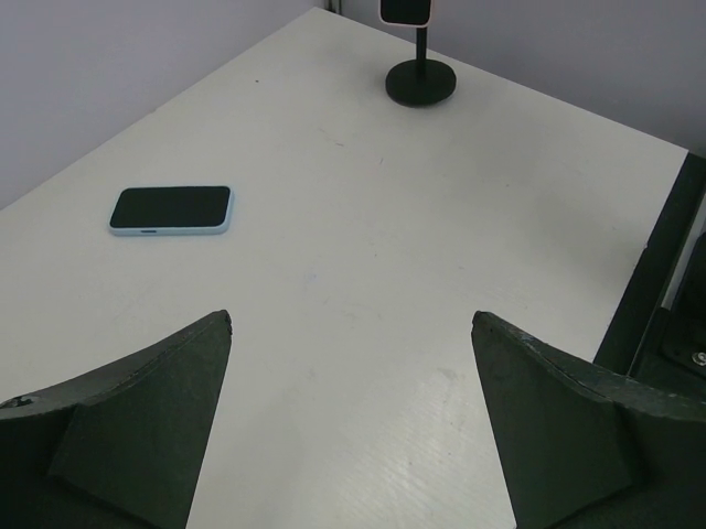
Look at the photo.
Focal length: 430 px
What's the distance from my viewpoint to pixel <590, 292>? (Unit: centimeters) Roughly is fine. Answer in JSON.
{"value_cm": 49}
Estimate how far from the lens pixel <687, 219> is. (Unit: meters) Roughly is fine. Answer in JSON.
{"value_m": 0.55}
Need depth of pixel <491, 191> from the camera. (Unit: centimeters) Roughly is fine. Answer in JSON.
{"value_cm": 58}
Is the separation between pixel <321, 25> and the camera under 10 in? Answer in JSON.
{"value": false}
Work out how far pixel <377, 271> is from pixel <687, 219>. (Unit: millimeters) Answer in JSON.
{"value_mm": 411}
